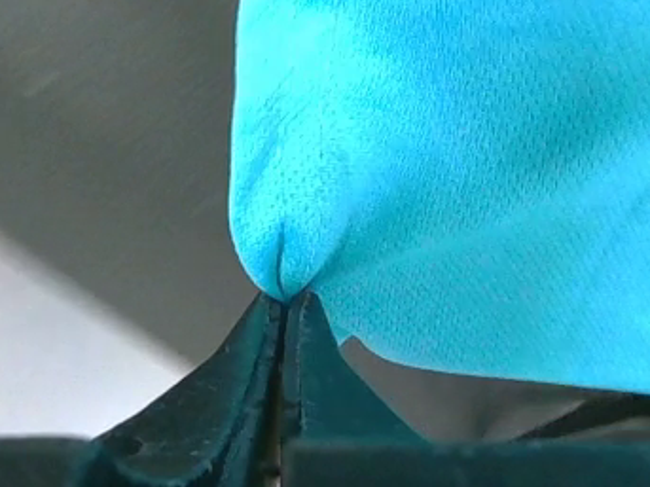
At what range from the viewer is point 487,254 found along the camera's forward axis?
5.75 inches

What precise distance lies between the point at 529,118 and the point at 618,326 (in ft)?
0.18

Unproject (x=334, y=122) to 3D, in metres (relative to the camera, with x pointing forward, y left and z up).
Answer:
(0.127, -0.002, 0.021)

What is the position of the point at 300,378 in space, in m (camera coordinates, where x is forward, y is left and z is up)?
(0.096, 0.003, -0.017)

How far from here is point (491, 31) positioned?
12.3 centimetres

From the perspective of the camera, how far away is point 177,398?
0.299 feet

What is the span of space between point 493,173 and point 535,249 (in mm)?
20

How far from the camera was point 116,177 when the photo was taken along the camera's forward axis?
0.17 m

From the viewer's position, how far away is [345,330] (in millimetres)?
156

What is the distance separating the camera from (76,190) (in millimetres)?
171

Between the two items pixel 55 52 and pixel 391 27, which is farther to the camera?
pixel 55 52

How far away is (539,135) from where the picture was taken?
0.13m

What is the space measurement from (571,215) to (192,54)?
78mm

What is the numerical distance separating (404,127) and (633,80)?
0.04 m

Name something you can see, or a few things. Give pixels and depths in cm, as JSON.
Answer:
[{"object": "cloth", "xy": [582, 48], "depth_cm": 12.4}]

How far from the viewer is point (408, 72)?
0.414 feet

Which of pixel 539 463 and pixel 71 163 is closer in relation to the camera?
pixel 539 463

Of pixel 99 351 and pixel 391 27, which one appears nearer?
pixel 391 27
